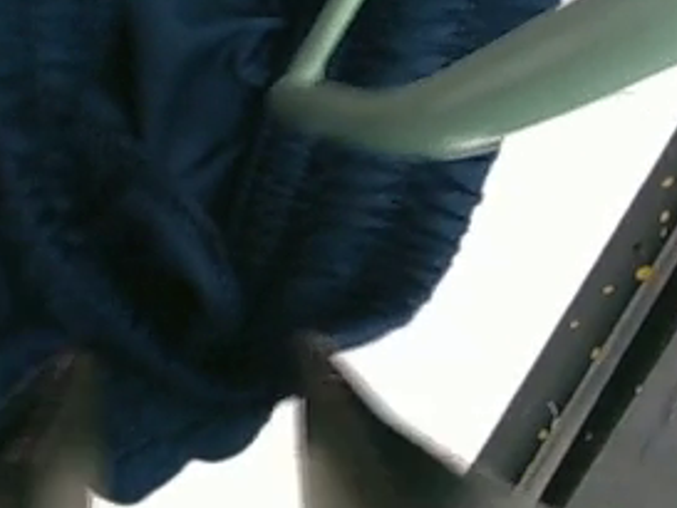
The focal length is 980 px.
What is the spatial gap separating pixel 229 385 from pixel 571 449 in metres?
0.130

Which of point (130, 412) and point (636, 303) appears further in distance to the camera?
point (636, 303)

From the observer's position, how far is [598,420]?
27.0 centimetres

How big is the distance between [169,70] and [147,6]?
13 mm

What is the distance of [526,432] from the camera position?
0.872 feet

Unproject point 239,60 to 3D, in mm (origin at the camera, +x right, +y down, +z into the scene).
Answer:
(-19, -37, 186)

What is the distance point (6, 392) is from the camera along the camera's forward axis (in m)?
0.166

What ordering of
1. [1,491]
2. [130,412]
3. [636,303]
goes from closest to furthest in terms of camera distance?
[1,491] < [130,412] < [636,303]

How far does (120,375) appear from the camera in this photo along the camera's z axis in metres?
0.168

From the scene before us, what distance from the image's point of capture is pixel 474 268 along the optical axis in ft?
0.800

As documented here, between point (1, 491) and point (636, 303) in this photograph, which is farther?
point (636, 303)

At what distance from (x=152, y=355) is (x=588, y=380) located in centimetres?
14.0

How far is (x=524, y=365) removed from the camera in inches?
10.10

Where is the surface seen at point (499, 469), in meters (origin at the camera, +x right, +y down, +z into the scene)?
(0.042, 0.058, 0.268)

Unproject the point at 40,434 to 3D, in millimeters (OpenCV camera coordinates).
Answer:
(-32, 19, 101)

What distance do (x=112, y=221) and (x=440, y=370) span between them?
113 mm

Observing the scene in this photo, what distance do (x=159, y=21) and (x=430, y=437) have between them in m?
0.133

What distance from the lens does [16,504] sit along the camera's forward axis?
84 millimetres

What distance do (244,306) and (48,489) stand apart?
0.081 meters

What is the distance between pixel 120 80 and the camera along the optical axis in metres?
0.178

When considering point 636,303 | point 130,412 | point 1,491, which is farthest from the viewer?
point 636,303

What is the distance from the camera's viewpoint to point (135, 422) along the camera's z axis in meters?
0.175
